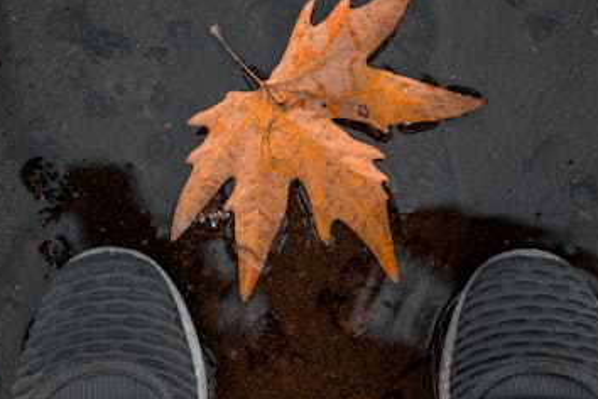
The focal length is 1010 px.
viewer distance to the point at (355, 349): 0.600 m
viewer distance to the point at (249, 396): 0.605 m
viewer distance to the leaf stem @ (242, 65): 0.587 m
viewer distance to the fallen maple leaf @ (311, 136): 0.562 m
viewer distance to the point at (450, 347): 0.584 m
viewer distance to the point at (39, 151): 0.603 m
